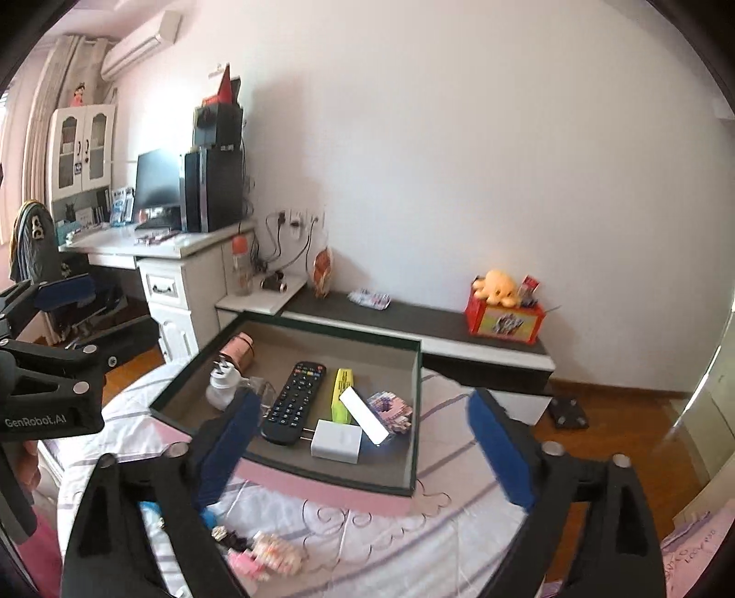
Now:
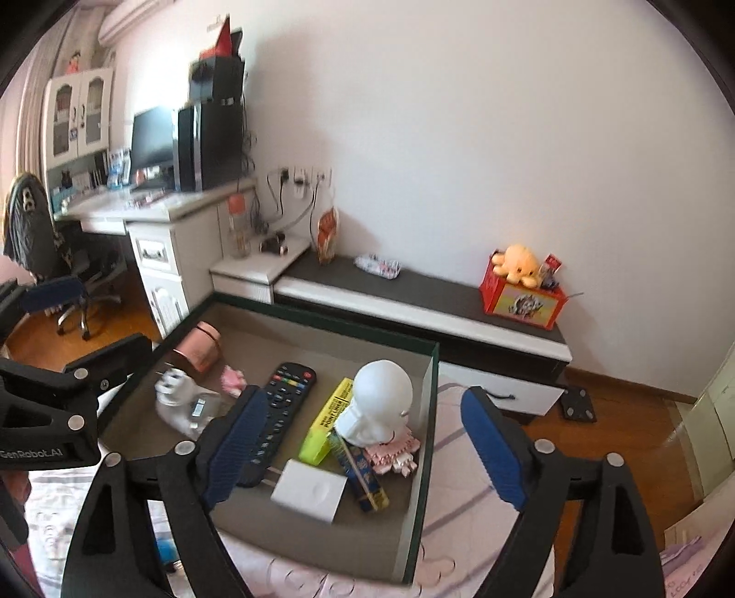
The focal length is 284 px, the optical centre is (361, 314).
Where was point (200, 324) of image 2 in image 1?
[238, 334]
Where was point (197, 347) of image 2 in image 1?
[238, 349]
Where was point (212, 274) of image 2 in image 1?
[217, 309]
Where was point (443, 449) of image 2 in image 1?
[431, 416]
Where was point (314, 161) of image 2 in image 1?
[308, 205]
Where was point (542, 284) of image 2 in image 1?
[521, 304]
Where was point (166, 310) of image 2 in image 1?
[173, 342]
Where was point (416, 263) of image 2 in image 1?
[405, 295]
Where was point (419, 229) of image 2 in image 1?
[405, 263]
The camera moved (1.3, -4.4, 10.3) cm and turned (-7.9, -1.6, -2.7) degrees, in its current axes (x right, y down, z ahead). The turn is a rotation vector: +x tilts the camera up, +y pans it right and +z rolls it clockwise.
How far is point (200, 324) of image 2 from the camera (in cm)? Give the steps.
Match in image 1: (238, 334)
Lens distortion: too large to triangulate
Estimated depth ≈ 28.0 cm
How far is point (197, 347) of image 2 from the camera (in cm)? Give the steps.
Match in image 1: (238, 349)
Lens distortion: too large to triangulate
Estimated depth ≈ 26.0 cm
